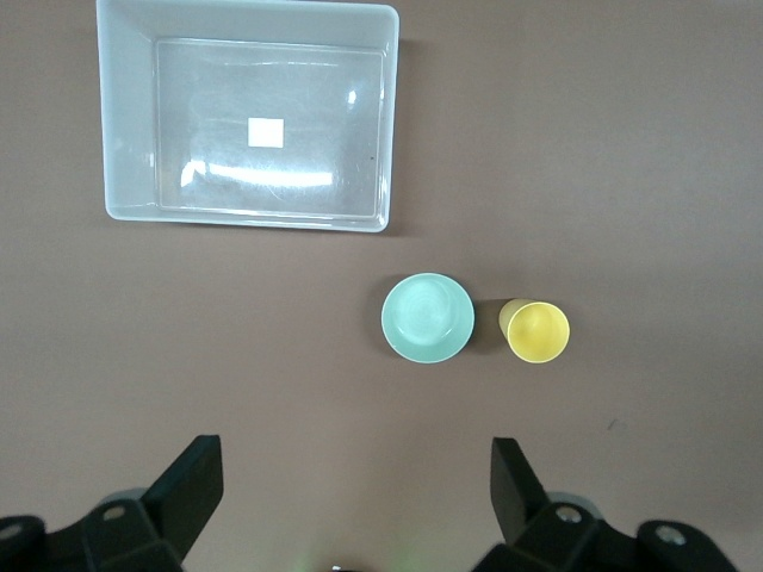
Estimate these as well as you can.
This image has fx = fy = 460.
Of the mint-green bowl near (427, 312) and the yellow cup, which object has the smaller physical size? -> the yellow cup
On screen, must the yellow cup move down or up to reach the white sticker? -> up
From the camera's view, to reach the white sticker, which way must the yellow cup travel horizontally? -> left
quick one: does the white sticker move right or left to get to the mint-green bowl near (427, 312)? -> right
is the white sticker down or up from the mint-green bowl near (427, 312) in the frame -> up
